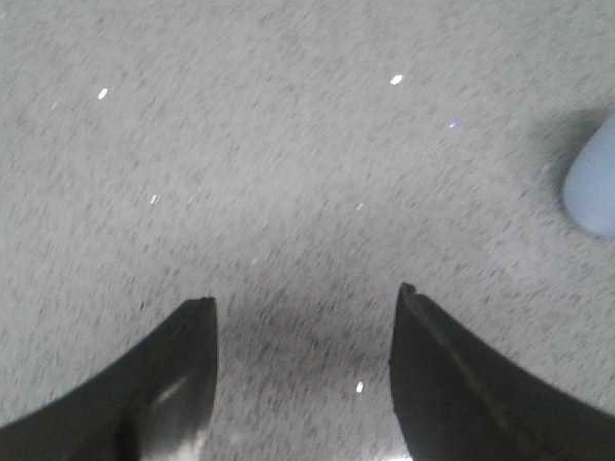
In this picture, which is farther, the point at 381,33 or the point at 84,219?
the point at 381,33

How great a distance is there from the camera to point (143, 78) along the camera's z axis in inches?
14.52

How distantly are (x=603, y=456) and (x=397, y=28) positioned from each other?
367 mm

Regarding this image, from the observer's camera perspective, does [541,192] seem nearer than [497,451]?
No

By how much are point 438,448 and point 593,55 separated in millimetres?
375

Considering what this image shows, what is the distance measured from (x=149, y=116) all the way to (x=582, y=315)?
0.315 meters

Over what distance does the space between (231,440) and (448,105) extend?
10.33 inches

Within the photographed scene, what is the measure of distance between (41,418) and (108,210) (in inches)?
11.35

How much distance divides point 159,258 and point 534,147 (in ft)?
0.868

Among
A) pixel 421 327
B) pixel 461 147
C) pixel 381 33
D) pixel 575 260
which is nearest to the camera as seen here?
pixel 421 327

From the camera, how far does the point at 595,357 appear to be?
1.018 ft

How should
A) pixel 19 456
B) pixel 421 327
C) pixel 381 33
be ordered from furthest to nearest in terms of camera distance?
pixel 381 33, pixel 421 327, pixel 19 456

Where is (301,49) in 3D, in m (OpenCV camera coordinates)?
(-0.005, -0.136, 0.375)

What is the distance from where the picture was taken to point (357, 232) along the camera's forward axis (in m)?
0.334

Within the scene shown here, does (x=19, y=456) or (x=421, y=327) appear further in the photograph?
(x=421, y=327)

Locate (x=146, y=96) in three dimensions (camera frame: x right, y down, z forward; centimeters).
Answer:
(-11.7, -9.7, 36.4)

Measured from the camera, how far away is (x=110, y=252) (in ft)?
1.086

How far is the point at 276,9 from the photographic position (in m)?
0.386

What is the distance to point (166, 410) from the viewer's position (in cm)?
8.5

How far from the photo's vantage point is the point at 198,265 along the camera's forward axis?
32.8 centimetres

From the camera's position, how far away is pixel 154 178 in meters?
0.346

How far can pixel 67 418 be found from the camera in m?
0.070

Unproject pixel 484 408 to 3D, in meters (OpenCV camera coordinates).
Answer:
(0.026, 0.026, 0.077)
